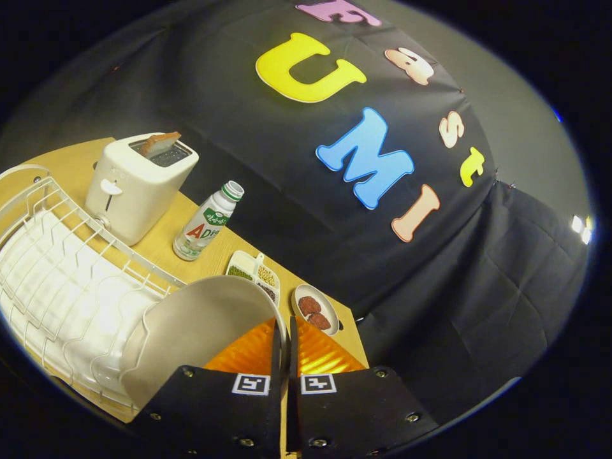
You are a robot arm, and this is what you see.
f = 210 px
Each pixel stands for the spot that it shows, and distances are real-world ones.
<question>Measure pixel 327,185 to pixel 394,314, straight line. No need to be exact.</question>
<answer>Around 795 millimeters.</answer>
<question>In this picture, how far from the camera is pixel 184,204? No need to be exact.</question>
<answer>Around 484 millimeters.</answer>
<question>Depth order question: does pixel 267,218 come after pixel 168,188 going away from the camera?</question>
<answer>Yes.</answer>
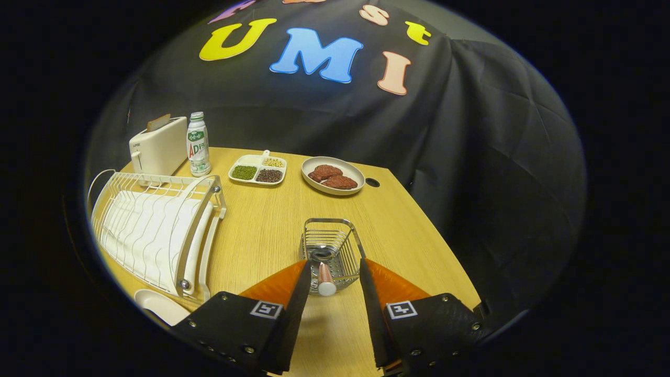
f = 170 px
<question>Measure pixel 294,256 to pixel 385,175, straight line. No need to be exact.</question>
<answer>Around 536 millimeters.</answer>
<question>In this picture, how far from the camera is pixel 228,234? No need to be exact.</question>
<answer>Around 254 millimeters.</answer>
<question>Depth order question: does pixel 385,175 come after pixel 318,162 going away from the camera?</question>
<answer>Yes.</answer>
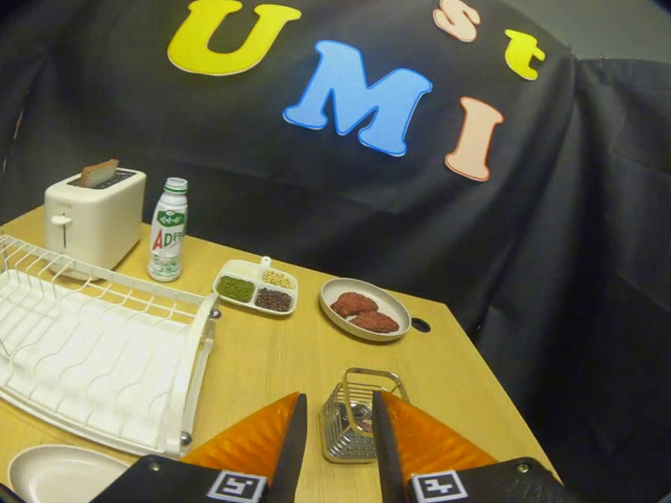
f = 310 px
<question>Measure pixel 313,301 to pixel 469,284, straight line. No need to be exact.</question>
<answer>Around 600 millimeters.</answer>
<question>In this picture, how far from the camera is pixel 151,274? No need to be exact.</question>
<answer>Around 473 millimeters.</answer>
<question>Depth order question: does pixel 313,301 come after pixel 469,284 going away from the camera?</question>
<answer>No.</answer>
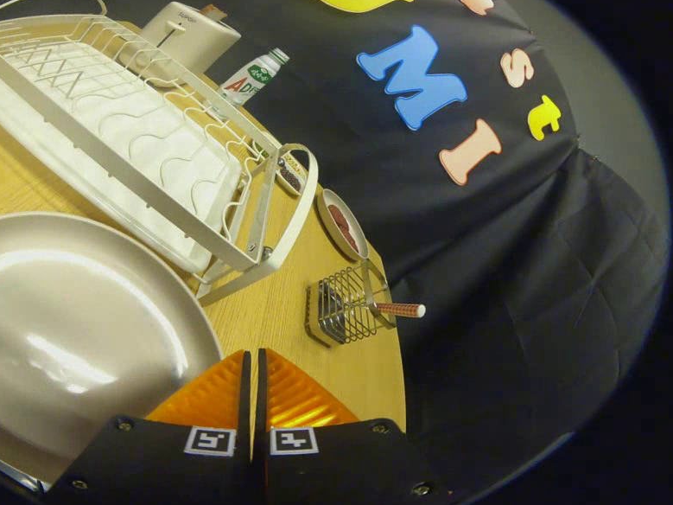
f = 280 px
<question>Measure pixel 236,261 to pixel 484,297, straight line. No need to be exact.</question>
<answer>Around 1037 millimeters.</answer>
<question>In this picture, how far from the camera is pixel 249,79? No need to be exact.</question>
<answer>Around 371 millimeters.</answer>
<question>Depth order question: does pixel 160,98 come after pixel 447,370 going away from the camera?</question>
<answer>No.</answer>
